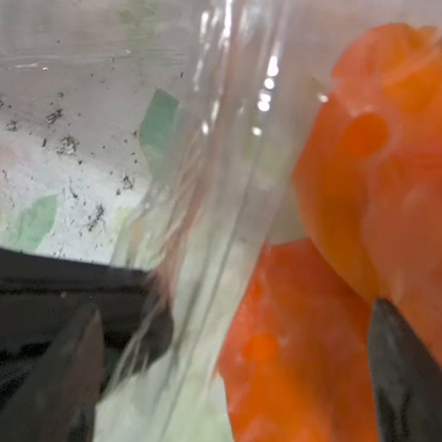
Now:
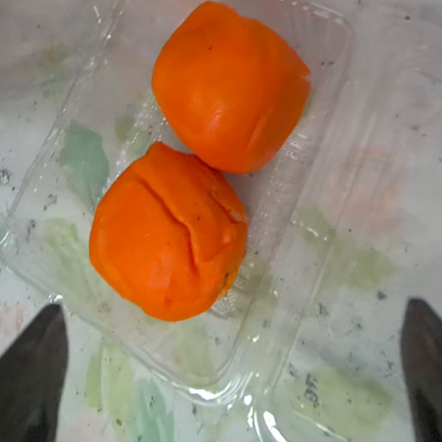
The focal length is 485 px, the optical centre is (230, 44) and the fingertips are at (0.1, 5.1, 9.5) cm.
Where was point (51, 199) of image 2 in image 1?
[126, 183]
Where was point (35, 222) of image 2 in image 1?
[105, 209]
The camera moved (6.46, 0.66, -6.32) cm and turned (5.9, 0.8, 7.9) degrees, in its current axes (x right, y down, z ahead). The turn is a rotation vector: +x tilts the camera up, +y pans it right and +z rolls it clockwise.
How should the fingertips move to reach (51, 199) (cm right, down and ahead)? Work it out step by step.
In image 1: (126, 183)
Lens distortion: small
Without the rotation = (126, 183) rotated by (-5.9, -0.8, -7.9) degrees = (139, 253)
Parallax in x = 139 - 51 = 88 px
Pixels from centre = 139 - 230 = -91 px
Depth = (focal length * move right - pixels from centre * move ahead) / parallax = (485 * 6.46 - (-91) * (-6.32)) / 88 = (3133.1 - 575.12) / 88 = 2557.98 / 88 = 29.1 cm
Right of the camera ~ -10.7 cm
Down from the camera ~ 8.7 cm
Offset = (right, down, depth) - fingertips = (-10.7, 8.7, 29.1) - (0.1, 5.1, 9.5) = (-10.8, 3.6, 19.6) cm
Between the fingers? no
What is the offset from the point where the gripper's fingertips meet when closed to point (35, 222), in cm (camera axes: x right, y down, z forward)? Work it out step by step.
In image 1: (105, 209)
Lens distortion: small
Without the rotation = (105, 209) rotated by (-5.9, -0.8, -7.9) degrees = (121, 285)
Parallax in x = 121 - 35 = 86 px
Pixels from centre = 121 - 230 = -109 px
Depth = (focal length * move right - pixels from centre * move ahead) / parallax = (485 * 6.46 - (-109) * (-6.32)) / 86 = (3133.1 - 688.88) / 86 = 2444.22 / 86 = 28.4 cm
Right of the camera ~ -11.4 cm
Down from the camera ~ 9.7 cm
Offset = (right, down, depth) - fingertips = (-11.4, 9.7, 28.4) - (0.1, 5.1, 9.5) = (-11.5, 4.6, 18.9) cm
Between the fingers? no
